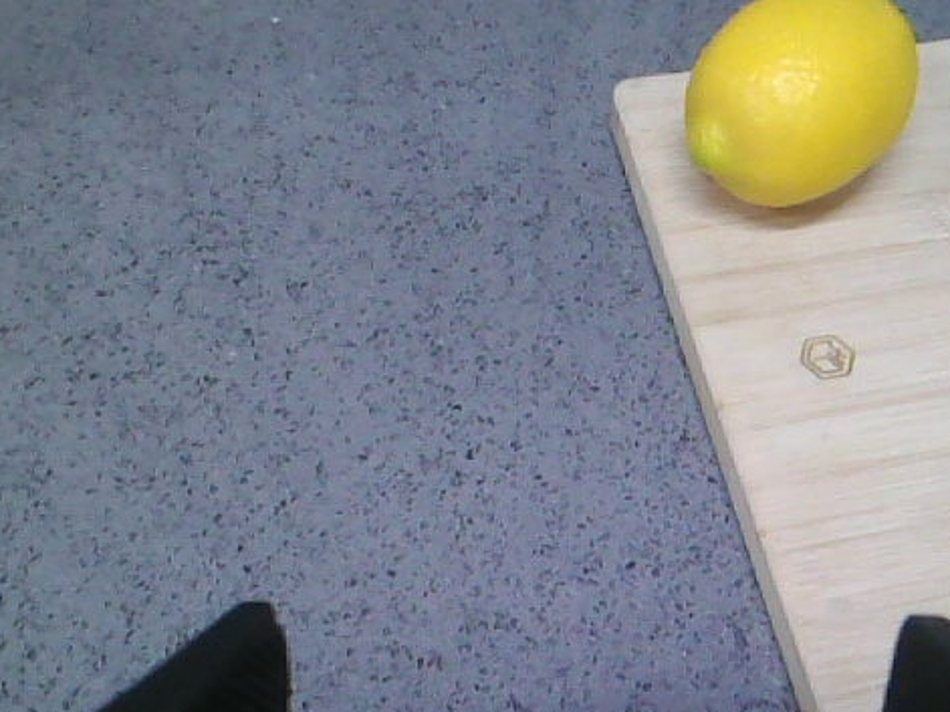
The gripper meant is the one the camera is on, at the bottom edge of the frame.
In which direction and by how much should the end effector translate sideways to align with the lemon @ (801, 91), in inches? Estimate: 2.6 inches right.
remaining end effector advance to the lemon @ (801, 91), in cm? Roughly 21.4 centimetres ahead of the tips.
